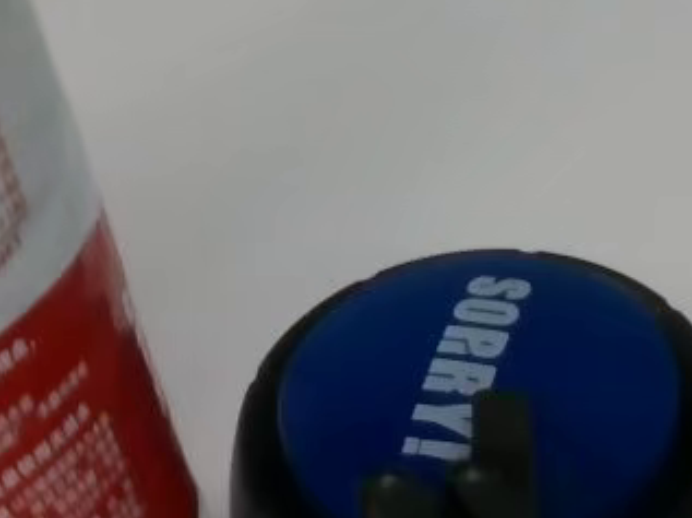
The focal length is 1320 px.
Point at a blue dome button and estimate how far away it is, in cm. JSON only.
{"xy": [385, 377], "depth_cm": 20.8}
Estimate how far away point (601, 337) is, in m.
0.212
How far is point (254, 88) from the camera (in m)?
0.363
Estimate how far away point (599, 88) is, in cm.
34.5
